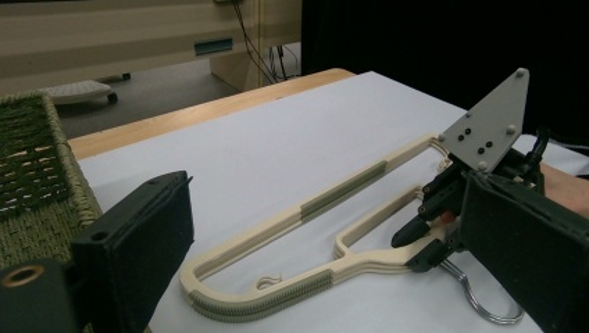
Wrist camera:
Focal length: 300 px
depth at the surface at column 197, row 150: 42 cm
depth at the basket located at column 43, row 172: 31 cm
depth at the surface at column 241, row 71: 188 cm
depth at the surface at column 197, row 42: 150 cm
depth at the surface at column 28, row 129: 28 cm
